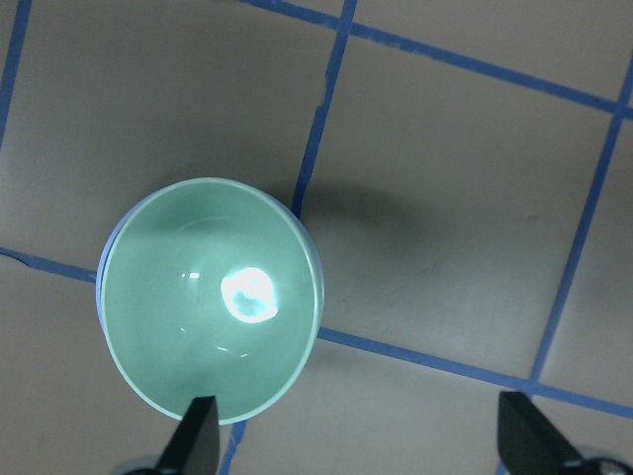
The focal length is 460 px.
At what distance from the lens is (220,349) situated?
35.5 cm

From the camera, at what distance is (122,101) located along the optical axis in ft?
1.169

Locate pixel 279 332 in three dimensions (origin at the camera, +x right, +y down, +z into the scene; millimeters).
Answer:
(-30, 70, 344)

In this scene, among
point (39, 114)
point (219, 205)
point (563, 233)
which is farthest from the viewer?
point (563, 233)

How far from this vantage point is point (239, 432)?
1.267ft

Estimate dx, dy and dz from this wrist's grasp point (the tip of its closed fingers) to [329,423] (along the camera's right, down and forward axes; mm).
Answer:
(-3, 98, 229)

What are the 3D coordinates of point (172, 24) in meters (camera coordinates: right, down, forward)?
(-0.113, -0.166, 0.353)

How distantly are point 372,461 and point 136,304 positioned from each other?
0.238m

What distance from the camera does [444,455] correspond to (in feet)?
1.305

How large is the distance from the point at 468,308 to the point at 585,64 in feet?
0.723

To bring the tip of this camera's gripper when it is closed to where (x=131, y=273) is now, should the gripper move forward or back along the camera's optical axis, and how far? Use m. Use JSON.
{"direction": "forward", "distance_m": 0.160}

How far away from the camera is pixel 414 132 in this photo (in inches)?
14.58

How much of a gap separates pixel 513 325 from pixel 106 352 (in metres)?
0.340

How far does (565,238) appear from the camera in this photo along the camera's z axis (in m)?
0.385

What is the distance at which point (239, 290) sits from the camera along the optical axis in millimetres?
365

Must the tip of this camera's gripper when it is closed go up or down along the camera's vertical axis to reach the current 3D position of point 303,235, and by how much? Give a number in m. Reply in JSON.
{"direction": "up", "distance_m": 0.060}

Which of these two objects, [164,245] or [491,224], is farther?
[491,224]

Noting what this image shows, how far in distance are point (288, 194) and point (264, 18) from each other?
13.7 cm

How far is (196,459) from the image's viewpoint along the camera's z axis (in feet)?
0.396

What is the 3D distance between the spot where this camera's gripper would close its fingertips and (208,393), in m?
0.188

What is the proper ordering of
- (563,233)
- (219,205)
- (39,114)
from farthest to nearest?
(563,233)
(39,114)
(219,205)

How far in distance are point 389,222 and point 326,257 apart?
2.32 inches

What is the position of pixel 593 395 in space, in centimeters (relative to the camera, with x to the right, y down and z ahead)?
(24.1, 13.7, 40.0)

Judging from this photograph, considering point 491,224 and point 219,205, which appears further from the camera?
point 491,224

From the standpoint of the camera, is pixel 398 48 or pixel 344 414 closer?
pixel 398 48

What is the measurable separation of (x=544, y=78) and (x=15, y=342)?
0.479 m

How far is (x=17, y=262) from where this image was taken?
363mm
